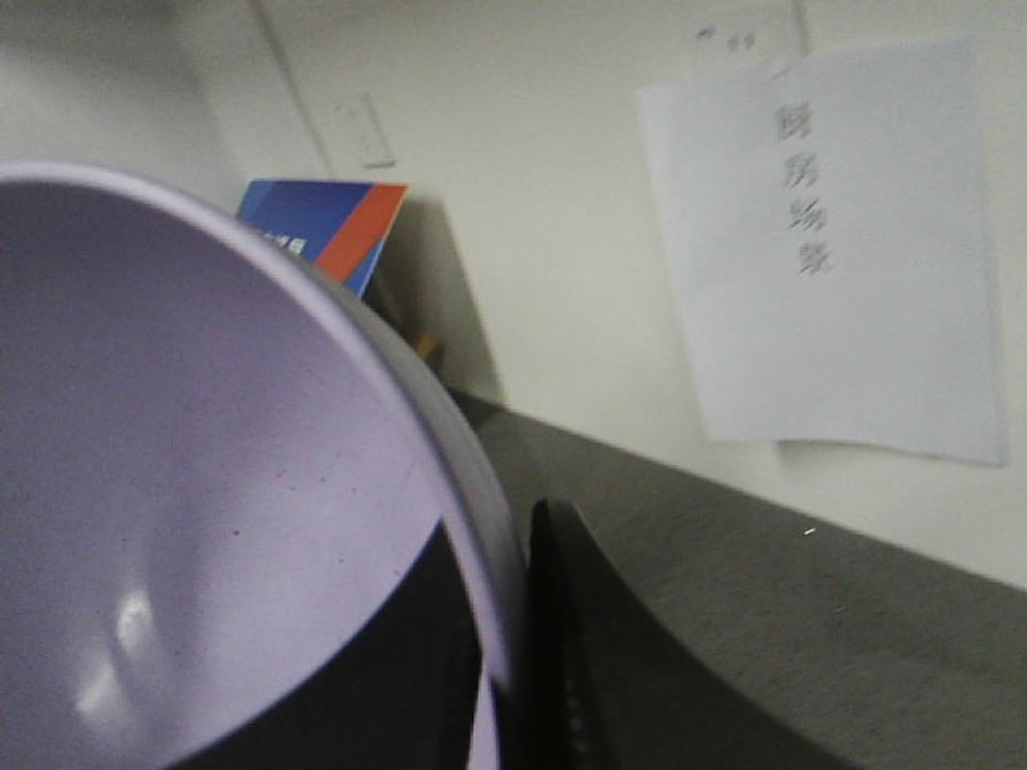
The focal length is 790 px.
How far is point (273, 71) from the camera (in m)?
1.011
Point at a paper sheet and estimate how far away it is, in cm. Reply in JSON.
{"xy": [833, 241], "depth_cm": 55.8}
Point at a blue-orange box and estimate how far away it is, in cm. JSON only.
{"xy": [323, 231], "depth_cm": 102.6}
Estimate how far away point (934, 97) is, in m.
0.465
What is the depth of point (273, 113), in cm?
106.4
